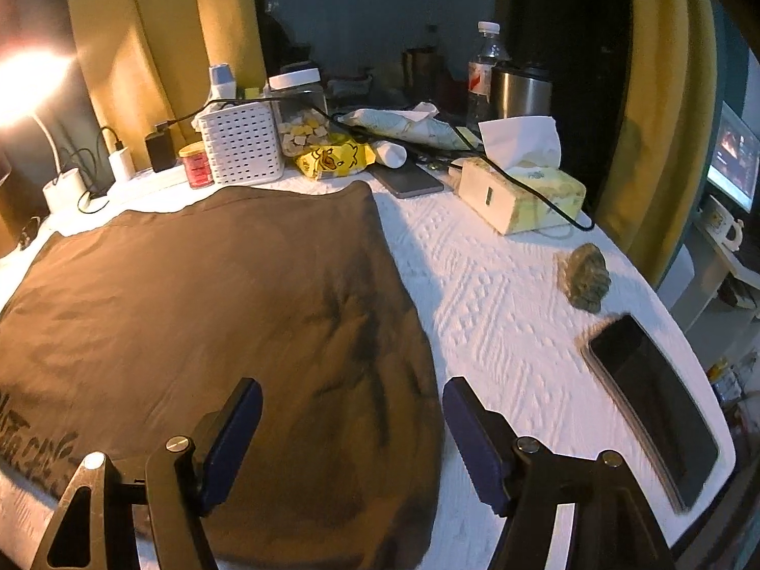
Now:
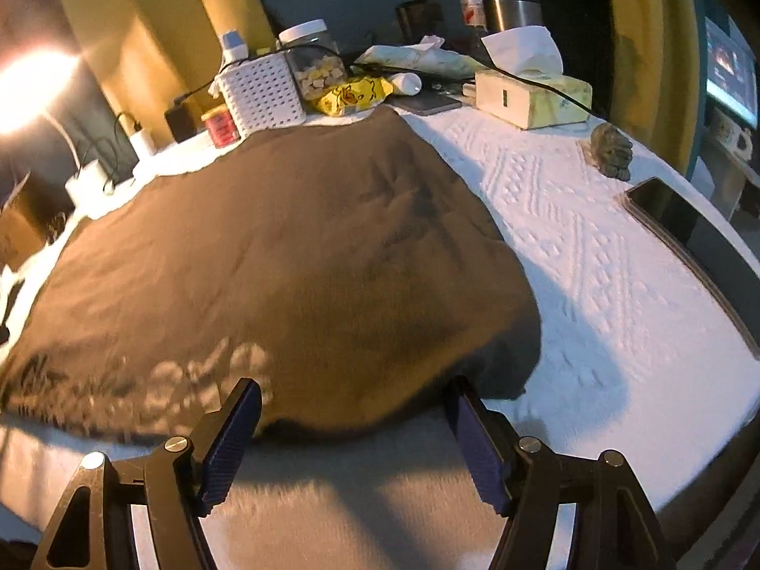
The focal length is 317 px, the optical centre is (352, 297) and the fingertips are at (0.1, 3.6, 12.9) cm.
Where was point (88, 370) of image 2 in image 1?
[48, 426]
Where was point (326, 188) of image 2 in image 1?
[279, 291]
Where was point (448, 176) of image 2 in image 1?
[402, 303]
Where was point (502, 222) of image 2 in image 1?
[443, 371]
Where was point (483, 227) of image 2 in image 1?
[421, 379]
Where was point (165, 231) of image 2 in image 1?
[126, 289]
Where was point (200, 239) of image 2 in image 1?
[156, 310]
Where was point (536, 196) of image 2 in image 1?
[490, 336]
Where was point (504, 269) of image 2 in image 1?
[423, 447]
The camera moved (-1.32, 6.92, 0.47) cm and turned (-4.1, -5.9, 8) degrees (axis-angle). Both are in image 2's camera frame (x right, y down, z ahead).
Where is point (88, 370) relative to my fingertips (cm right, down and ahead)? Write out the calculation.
Same point in image 1: (48, 426)
Lens distortion: too large to triangulate
Estimated depth ~ 17.0 cm
Right of the camera ~ -19.7 cm
Down from the camera ~ 5.4 cm
From the fingertips = (right, down, depth) - fingertips = (-19.7, 5.4, 17.0) - (0.1, 3.6, 12.9) = (-19.8, 1.8, 4.1) cm
Between the fingers? no
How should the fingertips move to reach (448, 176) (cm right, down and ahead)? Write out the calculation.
Same point in image 1: (402, 303)
Lens distortion: too large to triangulate
Estimated depth ~ 20.6 cm
Right of the camera ~ 6.9 cm
Down from the camera ~ -8.6 cm
From the fingertips = (right, down, depth) - fingertips = (6.9, -8.6, 20.6) - (0.1, 3.6, 12.9) = (6.8, -12.2, 7.7) cm
Between the fingers? no
